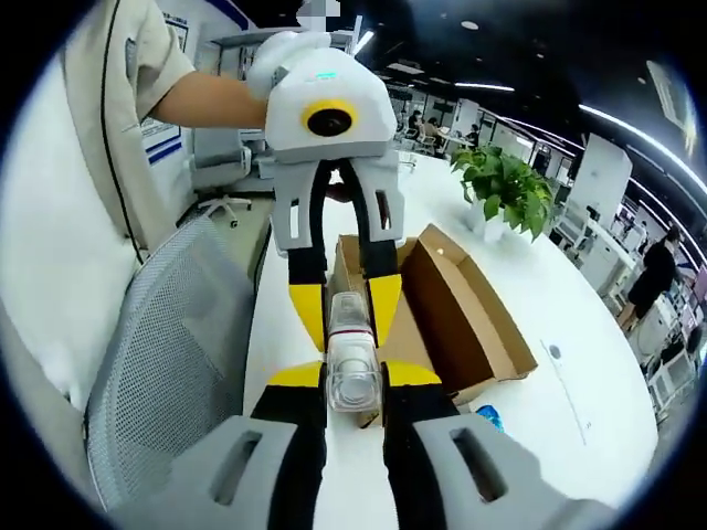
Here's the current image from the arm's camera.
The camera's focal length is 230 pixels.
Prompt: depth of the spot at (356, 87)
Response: 90 millimetres

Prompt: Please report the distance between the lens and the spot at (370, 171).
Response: 147 millimetres

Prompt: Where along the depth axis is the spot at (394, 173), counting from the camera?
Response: 147 millimetres

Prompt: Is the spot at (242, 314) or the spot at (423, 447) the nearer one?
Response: The spot at (423, 447)

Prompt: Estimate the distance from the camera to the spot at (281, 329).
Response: 335 millimetres

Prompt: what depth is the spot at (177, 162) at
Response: 1443 millimetres

